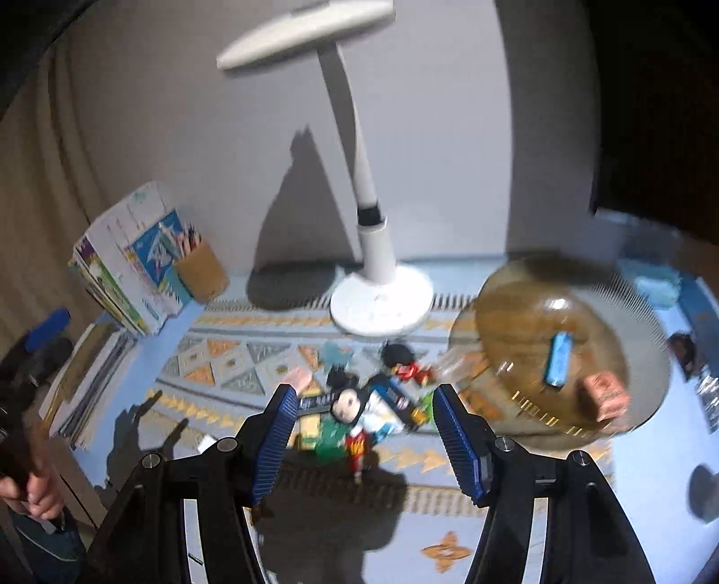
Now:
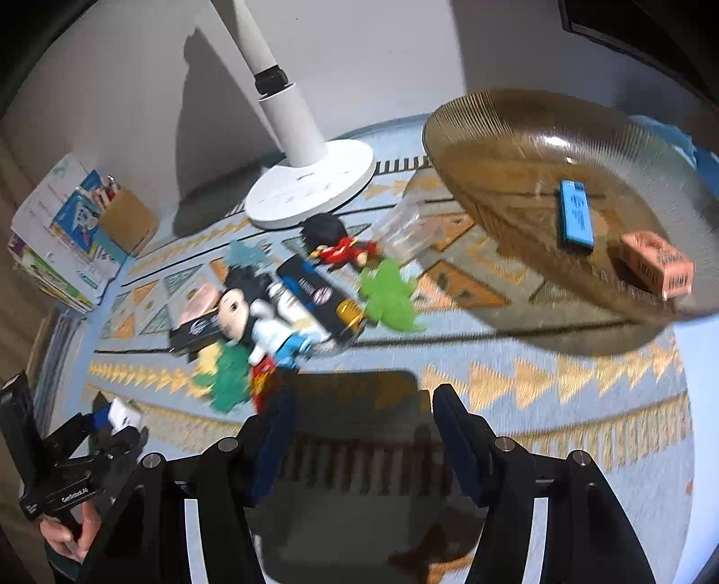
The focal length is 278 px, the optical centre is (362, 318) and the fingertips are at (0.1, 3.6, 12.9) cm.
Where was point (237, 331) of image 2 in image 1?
[350, 418]
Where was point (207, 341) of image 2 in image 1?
[313, 415]
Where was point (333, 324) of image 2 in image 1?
[408, 421]
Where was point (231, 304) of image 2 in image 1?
[348, 399]
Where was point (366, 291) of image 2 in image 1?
[426, 403]
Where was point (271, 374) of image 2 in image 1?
[362, 443]
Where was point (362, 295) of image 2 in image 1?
[422, 403]
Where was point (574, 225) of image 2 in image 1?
[554, 369]
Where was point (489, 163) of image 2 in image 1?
[512, 317]
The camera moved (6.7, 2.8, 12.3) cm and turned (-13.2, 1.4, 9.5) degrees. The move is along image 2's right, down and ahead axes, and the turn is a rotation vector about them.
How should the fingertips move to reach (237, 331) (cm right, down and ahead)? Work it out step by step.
In image 1: (350, 418)
Lens distortion: small
Corrected for the turn = (350, 418) rotated by (13.2, -1.4, -9.5) degrees = (355, 352)
Shift in x = 355 - 237 = 118 px
Pixels from centre = 355 - 362 = -7 px
Depth = (focal length × move right - pixels from centre × move ahead) / shift = (278 × 6.7 - (-7) × 12.3) / 118 = (1862.6 - (-86.1)) / 118 = 1948.7 / 118 = 16.5 cm
Right of the camera ≈ -8.0 cm
Down from the camera ≈ 0.8 cm
From the fingertips = (right, down, depth) - fingertips = (-8.0, 0.8, 16.5) - (0.1, 3.6, 12.9) = (-8.1, -2.8, 3.6) cm
Is that point where the fingertips would close? no
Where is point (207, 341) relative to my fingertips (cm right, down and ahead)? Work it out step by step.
In image 1: (313, 415)
Lens distortion: too large to triangulate
Estimated depth ≈ 19.0 cm
Right of the camera ≈ -11.9 cm
Down from the camera ≈ 1.8 cm
From the fingertips = (right, down, depth) - fingertips = (-11.9, 1.8, 19.0) - (0.1, 3.6, 12.9) = (-12.0, -1.8, 6.1) cm
Is that point where the fingertips would close? no
